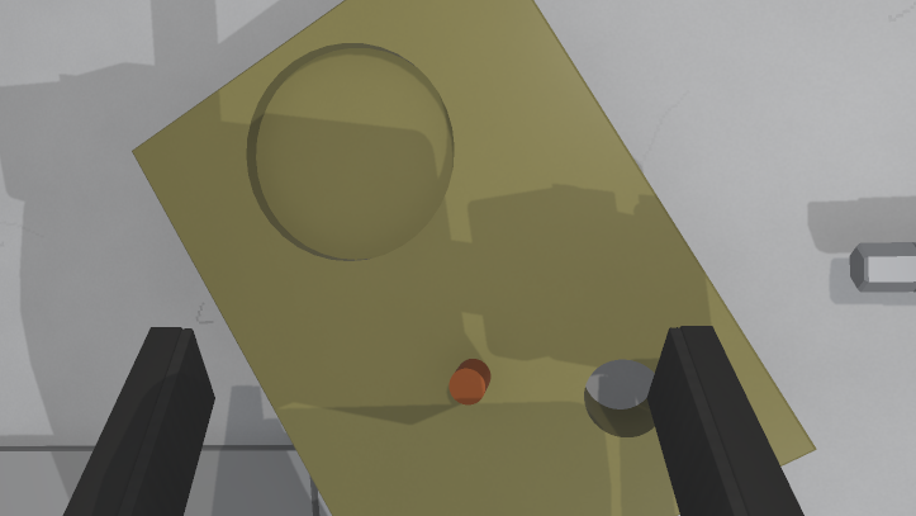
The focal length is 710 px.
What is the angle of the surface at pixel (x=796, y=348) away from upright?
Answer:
approx. 90°
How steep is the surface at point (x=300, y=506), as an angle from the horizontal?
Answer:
approx. 0°
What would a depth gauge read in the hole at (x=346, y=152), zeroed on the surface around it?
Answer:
approx. 0.5 cm
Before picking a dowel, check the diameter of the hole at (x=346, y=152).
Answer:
approx. 4.8 cm
